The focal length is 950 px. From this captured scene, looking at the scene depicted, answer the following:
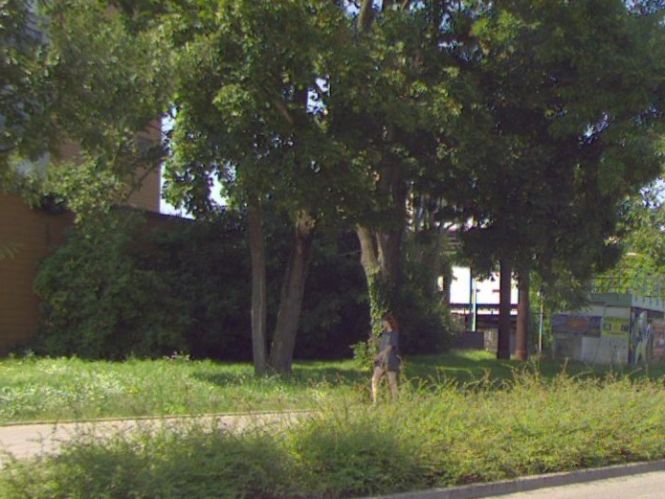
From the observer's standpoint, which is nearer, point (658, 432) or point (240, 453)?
point (240, 453)

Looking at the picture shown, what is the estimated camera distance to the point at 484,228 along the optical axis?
21.3m

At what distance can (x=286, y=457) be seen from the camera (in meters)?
8.89

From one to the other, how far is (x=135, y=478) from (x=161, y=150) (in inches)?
474

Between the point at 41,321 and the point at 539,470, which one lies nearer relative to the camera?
the point at 539,470

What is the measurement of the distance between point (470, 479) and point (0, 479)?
4.79 meters

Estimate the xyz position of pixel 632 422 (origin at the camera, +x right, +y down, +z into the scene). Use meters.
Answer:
(3.92, 2.16, 12.02)

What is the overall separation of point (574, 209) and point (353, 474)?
1206cm

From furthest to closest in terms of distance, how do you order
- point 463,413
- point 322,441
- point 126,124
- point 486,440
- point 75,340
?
1. point 75,340
2. point 463,413
3. point 486,440
4. point 322,441
5. point 126,124

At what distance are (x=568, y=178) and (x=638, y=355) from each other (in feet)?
25.8

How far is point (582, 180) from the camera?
22.3 metres

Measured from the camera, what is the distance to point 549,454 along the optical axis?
34.6ft

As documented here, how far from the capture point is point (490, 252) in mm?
21320

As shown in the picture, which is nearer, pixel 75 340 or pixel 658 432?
pixel 658 432

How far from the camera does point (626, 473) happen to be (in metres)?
11.1

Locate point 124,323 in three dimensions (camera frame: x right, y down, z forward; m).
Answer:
(-5.98, 2.08, 27.77)

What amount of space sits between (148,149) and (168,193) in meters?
1.42

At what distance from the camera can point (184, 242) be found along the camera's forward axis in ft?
102

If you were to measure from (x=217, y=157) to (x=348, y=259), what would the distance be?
11.7 metres

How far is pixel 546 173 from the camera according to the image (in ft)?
64.1

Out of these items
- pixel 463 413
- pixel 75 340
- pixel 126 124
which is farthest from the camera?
pixel 75 340

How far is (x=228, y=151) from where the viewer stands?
1879cm

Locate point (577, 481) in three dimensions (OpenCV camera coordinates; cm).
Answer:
(280, 253, 1047)
